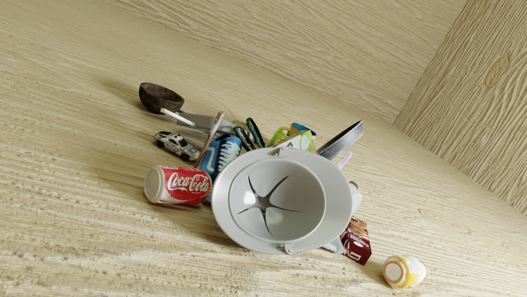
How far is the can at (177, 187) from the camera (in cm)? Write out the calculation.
Opposite edges: (144, 182), (211, 188)
Actual size ≈ 11.7 cm
Size in pixels = √((211 - 144)² + (188 - 182)²) = 67 px
Focal length ≈ 380 px
Depth = focal length · actual size / size in pixels = 380 · 11.7 / 67 = 66.4 cm
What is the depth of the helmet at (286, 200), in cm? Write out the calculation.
Opposite edges: (211, 200), (361, 200)
Actual size ≈ 27.5 cm
Size in pixels = 361 - 211 = 150 px
Depth = focal length · actual size / size in pixels = 380 · 27.5 / 150 = 69.7 cm
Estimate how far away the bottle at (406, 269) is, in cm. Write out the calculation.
Opposite edges: (382, 271), (430, 271)
Actual size ≈ 9.5 cm
Size in pixels = 430 - 382 = 48 px
Depth = focal length · actual size / size in pixels = 380 · 9.5 / 48 = 75.2 cm
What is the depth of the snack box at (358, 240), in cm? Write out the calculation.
Opposite edges: (355, 218), (355, 261)
Actual size ≈ 9.5 cm
Size in pixels = 261 - 218 = 43 px
Depth = focal length · actual size / size in pixels = 380 · 9.5 / 43 = 84.0 cm
